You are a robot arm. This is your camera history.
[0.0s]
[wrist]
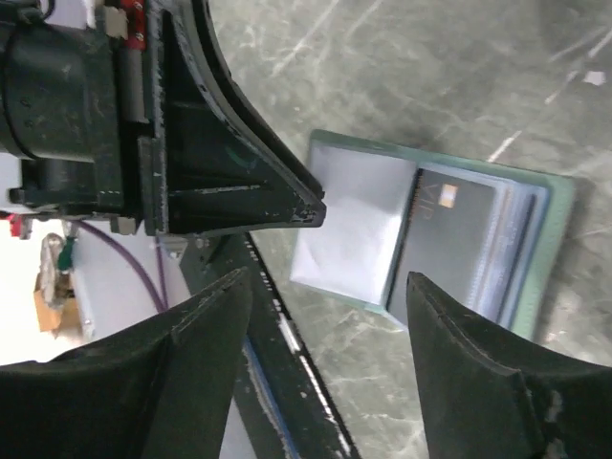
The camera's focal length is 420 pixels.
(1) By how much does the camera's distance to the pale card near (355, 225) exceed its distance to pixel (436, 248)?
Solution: 0.048m
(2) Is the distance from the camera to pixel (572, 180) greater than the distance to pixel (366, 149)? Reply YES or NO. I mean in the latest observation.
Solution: NO
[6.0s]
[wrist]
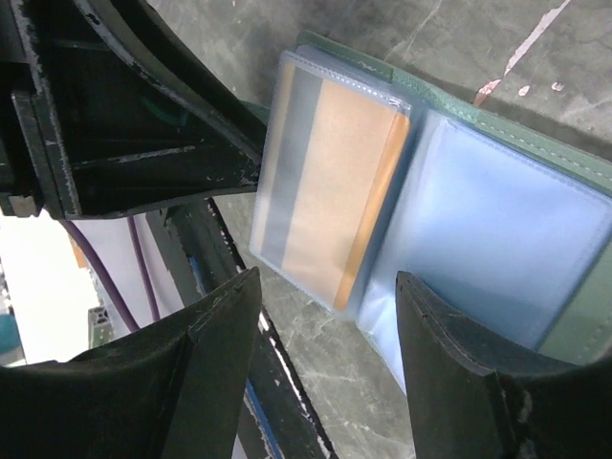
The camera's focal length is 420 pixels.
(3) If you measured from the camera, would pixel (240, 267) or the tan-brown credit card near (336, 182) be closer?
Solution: the tan-brown credit card near (336, 182)
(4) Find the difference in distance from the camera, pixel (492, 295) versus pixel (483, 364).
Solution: 0.052m
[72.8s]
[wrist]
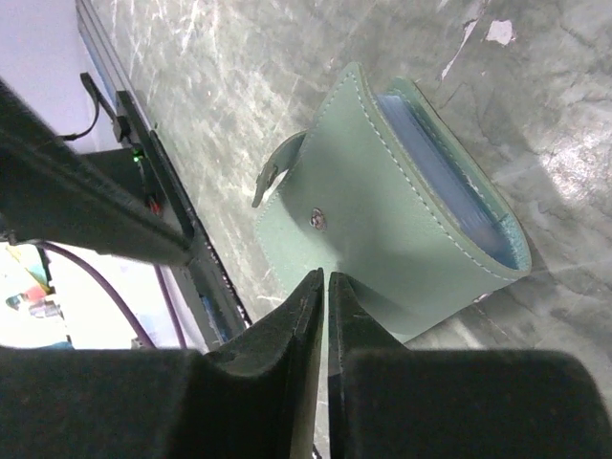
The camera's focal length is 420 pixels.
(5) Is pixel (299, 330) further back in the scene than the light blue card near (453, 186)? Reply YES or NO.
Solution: NO
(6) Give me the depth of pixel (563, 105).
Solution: 0.095m
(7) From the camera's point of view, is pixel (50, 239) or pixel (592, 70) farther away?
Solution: pixel (50, 239)
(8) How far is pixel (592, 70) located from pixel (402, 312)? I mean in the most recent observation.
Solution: 0.083m
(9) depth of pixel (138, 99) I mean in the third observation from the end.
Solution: 0.169m
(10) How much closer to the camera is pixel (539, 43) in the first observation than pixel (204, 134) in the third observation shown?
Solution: 0.114m
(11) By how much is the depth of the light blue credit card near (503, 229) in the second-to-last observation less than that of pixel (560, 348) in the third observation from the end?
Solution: 0.072m
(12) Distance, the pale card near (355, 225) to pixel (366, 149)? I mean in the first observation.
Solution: 0.048m
